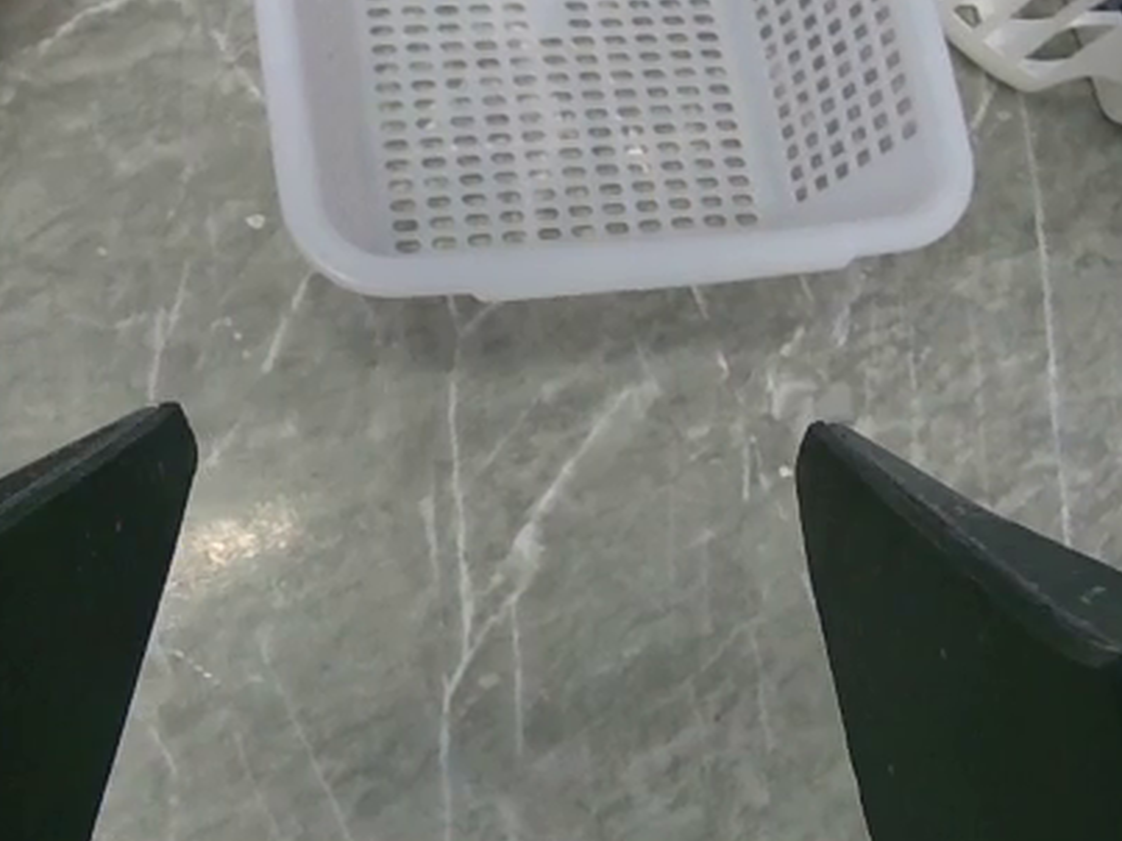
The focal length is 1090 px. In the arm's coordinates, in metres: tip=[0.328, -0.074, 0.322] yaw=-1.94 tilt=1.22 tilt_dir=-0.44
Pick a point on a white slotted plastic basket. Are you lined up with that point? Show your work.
White slotted plastic basket: at (602, 23)
Spot straight below the gripper: (375, 597)
Gap right in the image ≈ 0.093 m
Gap up in the image ≈ 0.274 m
Image right, in the arm's axes = (cos(yaw), sin(yaw)) = (cos(-1.94), sin(-1.94)) = (-0.361, -0.933)
Image up, in the arm's axes = (-sin(yaw), cos(yaw)) = (0.933, -0.361)
Move = gap right · image right + gap up · image up = 0.093 · (-0.361, -0.933) + 0.274 · (0.933, -0.361) = (0.222, -0.186) m
Target = tip + move = (0.328, -0.074) + (0.222, -0.186) = (0.550, -0.260) m
Length of the move = √(0.222² + (-0.186)²) = 0.290 m
Lined up (within 0.02 m)? 0.290 ≥ 0.02, so no
